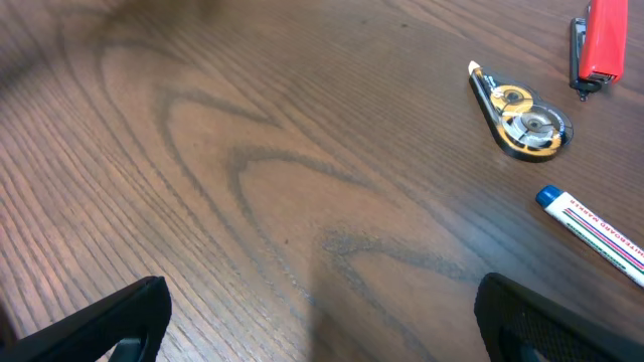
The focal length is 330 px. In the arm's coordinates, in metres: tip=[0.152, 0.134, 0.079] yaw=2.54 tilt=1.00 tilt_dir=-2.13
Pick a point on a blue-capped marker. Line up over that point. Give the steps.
Blue-capped marker: at (607, 240)
Going straight down, the gripper lands at: (328, 339)
Offset right in the image ≈ 0.155 m
Offset up in the image ≈ 0.048 m
Image right, in the arm's axes = (cos(yaw), sin(yaw)) = (cos(2.54), sin(2.54)) = (-0.824, 0.566)
Image up, in the arm's axes = (-sin(yaw), cos(yaw)) = (-0.566, -0.824)
Move = offset right × image right + offset up × image up = 0.155 × (-0.824, 0.566) + 0.048 × (-0.566, -0.824) = (-0.155, 0.048) m
Goal = tip + move = (0.152, 0.134) + (-0.155, 0.048) = (-0.003, 0.182) m
Distance to move = √((-0.155)² + 0.048²) = 0.162 m
Lined up before the move (within 0.02 m)? 0.162 ≥ 0.02, so no
